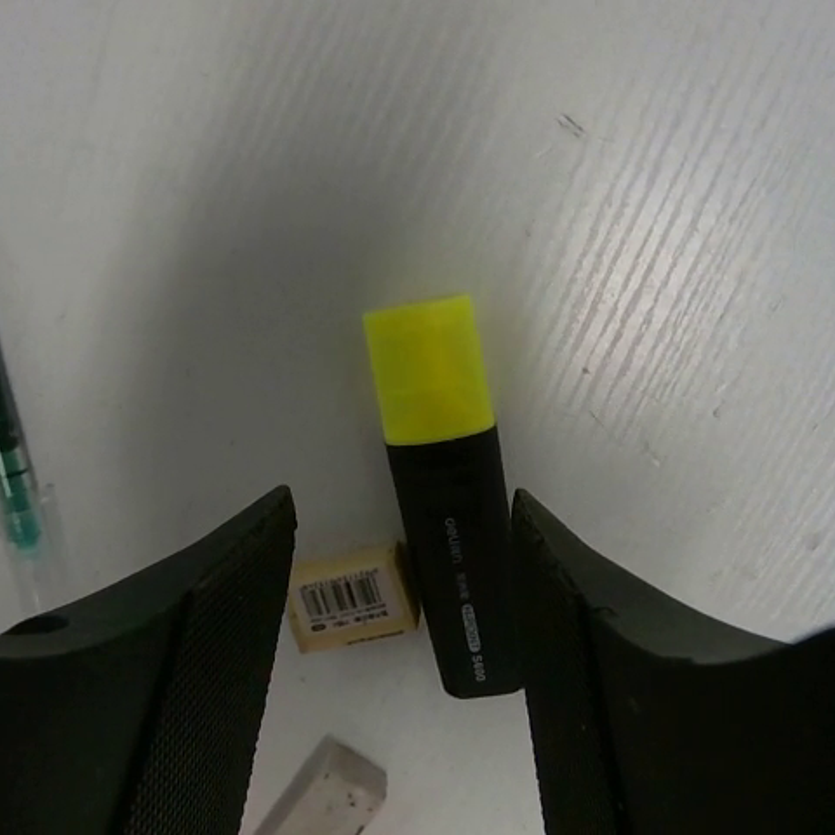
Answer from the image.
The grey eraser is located 9.8 centimeters from the end effector's fingertips.
